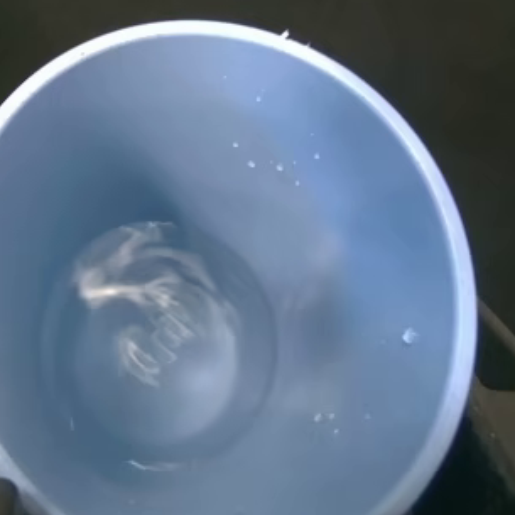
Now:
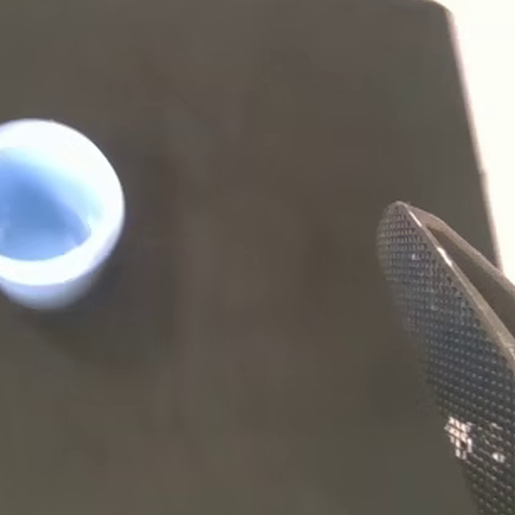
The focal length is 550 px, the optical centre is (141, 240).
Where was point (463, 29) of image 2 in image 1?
out of view
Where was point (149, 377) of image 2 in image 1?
out of view
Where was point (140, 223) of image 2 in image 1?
hidden
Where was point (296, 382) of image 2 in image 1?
out of view
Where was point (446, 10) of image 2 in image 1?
out of view
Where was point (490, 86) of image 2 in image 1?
out of view
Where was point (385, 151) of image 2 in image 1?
out of view
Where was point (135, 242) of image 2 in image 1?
hidden
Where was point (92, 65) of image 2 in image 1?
out of view
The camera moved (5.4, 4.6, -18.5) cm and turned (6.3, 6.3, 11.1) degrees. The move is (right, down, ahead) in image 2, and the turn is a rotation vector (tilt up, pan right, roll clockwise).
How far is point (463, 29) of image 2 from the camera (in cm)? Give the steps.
In image 1: out of view, so can't triangulate
Estimated depth ~ 49.0 cm
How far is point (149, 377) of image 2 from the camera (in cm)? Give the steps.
In image 1: out of view, so can't triangulate
Estimated depth ~ 34.1 cm
